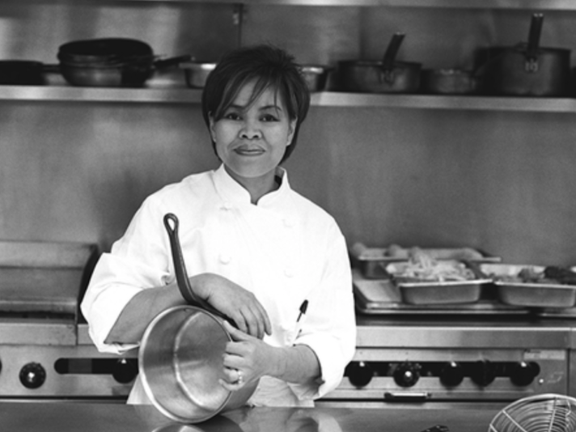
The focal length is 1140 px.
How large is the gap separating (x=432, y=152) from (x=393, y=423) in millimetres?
2191

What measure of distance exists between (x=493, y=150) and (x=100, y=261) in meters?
2.17

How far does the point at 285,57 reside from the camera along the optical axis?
2717 millimetres

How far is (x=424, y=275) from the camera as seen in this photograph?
12.1 feet

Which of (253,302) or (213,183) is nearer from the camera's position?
(253,302)

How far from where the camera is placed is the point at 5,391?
3463mm

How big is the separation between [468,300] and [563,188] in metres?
0.95

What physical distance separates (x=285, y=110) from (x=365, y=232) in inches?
68.7

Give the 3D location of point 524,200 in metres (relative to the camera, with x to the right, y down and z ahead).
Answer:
(0.91, -0.06, 4.38)

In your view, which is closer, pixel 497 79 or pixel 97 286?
pixel 97 286

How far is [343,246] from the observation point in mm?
2849

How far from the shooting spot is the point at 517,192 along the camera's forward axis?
4371mm

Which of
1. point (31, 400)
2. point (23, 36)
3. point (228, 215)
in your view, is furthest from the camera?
point (23, 36)

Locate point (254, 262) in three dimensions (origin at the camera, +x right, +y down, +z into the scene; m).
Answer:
(-0.08, 0.11, 2.76)

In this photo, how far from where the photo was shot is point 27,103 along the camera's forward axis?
4.22m

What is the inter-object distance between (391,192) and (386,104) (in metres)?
0.57

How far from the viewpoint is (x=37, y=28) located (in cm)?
423

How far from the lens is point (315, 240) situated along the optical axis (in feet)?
9.24

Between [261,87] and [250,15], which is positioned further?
[250,15]

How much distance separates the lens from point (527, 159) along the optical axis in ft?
14.3

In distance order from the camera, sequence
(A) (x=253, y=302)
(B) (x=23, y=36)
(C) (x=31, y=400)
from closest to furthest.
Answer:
(A) (x=253, y=302)
(C) (x=31, y=400)
(B) (x=23, y=36)

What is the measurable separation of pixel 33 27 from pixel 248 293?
225cm

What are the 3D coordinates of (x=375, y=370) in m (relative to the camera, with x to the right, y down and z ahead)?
(0.27, 0.48, 3.51)
